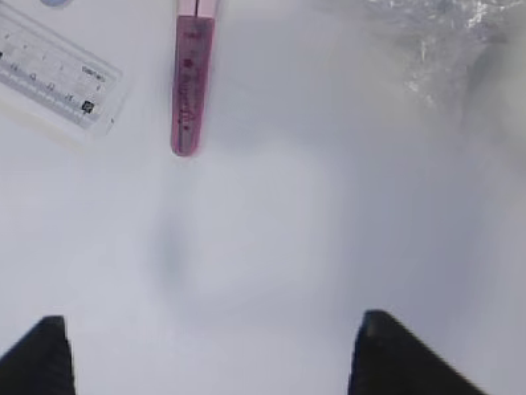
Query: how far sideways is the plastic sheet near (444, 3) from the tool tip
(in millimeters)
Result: 121 millimeters right
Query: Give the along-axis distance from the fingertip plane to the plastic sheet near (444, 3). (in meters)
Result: 0.231 meters
